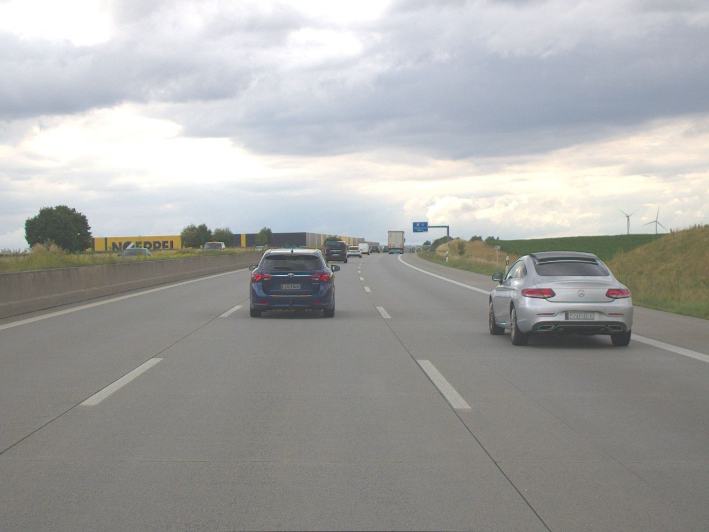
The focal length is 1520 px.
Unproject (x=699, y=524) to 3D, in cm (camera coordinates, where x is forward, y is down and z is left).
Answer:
(846, 142, -192)

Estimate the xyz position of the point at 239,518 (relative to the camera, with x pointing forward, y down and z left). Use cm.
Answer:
(854, 141, 65)

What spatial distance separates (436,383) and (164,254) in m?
44.6

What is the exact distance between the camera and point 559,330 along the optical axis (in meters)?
21.0

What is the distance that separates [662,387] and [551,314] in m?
4.61

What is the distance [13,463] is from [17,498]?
4.77 ft

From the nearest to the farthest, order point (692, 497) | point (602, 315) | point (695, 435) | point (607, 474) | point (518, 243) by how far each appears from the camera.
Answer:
point (692, 497), point (607, 474), point (695, 435), point (602, 315), point (518, 243)

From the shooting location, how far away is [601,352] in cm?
2196

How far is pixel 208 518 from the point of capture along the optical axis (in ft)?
28.1

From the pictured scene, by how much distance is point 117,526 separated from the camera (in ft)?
27.2

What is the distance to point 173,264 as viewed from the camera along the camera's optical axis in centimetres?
5964

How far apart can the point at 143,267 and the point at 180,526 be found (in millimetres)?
43159

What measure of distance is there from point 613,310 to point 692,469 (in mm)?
10476

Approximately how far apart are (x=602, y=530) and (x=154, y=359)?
12.5m

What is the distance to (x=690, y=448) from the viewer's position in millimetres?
11616

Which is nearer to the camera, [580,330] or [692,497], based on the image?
[692,497]

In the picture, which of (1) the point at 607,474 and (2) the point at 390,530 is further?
(1) the point at 607,474

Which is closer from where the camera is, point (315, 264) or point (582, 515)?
point (582, 515)

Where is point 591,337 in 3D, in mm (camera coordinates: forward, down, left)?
(21277, 986, -3320)

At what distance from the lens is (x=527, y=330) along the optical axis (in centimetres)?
2374

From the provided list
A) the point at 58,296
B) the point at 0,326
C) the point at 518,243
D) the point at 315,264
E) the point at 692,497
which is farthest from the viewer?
the point at 518,243

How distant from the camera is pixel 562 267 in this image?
21.8 m

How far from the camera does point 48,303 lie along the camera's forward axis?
3433cm
